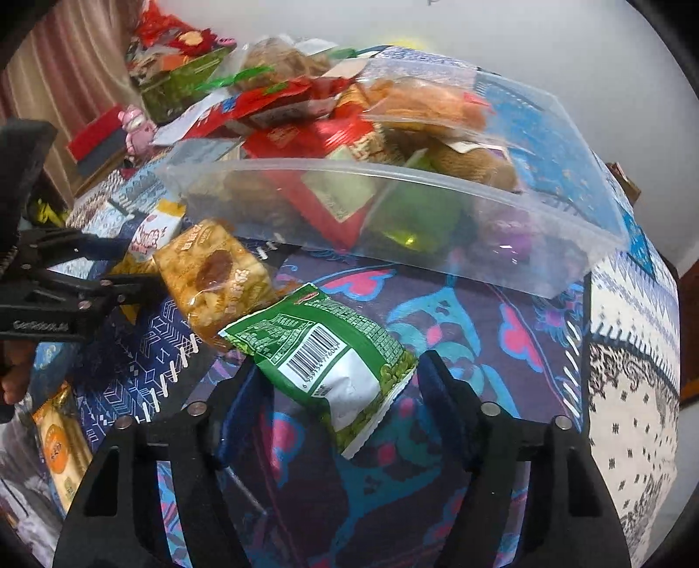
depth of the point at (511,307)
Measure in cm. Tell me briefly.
About 12.8 centimetres from the camera.
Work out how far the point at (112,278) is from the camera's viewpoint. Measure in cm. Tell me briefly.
About 11.0 centimetres.
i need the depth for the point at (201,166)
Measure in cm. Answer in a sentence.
It's about 11.4 centimetres away.
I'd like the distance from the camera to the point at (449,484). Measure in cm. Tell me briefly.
8.4 centimetres or so.
